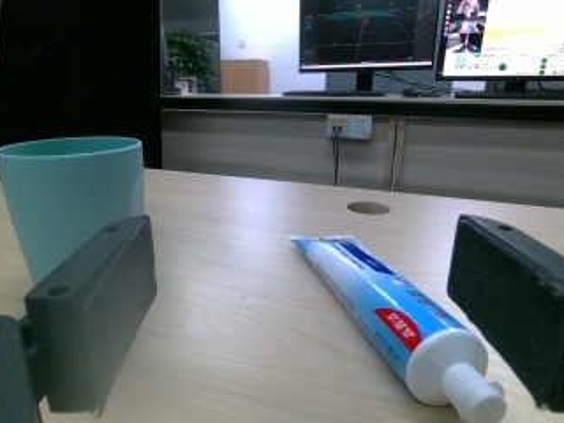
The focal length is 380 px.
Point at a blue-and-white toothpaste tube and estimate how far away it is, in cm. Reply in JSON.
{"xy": [434, 353], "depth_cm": 15.7}
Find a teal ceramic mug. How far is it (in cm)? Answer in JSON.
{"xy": [71, 178], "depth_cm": 21.1}
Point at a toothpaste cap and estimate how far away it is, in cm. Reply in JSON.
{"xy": [473, 393], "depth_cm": 14.1}
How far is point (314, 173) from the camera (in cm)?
151.8
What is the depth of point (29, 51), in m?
1.276
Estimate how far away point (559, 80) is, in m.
1.348
